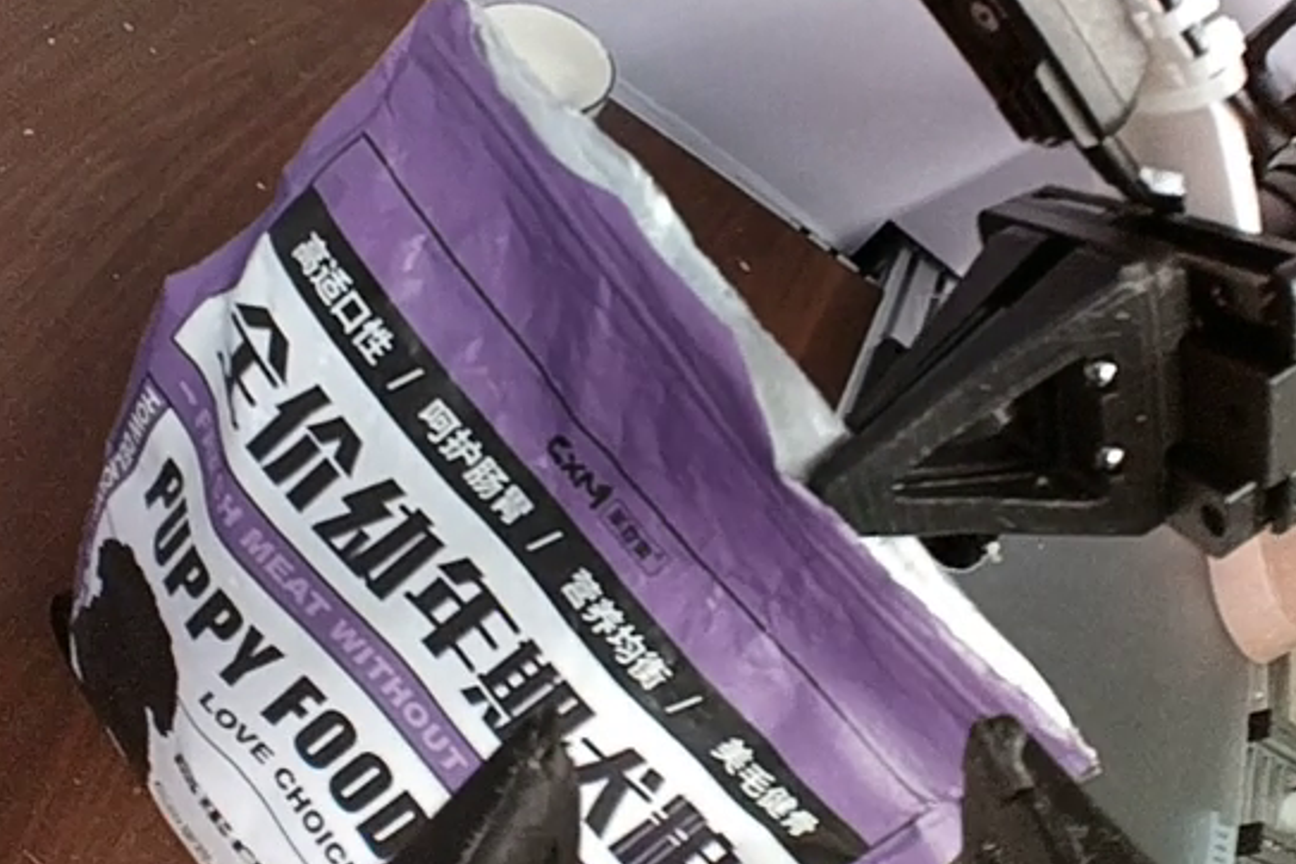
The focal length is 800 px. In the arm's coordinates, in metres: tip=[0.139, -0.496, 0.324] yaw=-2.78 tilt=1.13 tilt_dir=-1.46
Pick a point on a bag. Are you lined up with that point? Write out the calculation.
Bag: at (447, 495)
Going straight down, the gripper lands at: (458, 805)
Offset right in the image ≈ -0.042 m
Offset up in the image ≈ 0.059 m
Image right, in the arm's axes = (cos(yaw), sin(yaw)) = (cos(-2.78), sin(-2.78)) = (-0.935, -0.354)
Image up, in the arm's axes = (-sin(yaw), cos(yaw)) = (0.354, -0.935)
Move = offset right × image right + offset up × image up = -0.042 × (-0.935, -0.354) + 0.059 × (0.354, -0.935) = (0.060, -0.040) m
Target = tip + move = (0.139, -0.496) + (0.060, -0.040) = (0.199, -0.536) m
Distance to move = √(0.060² + (-0.040)²) = 0.072 m
Lined up (within 0.02 m)? 0.072 ≥ 0.02, so no
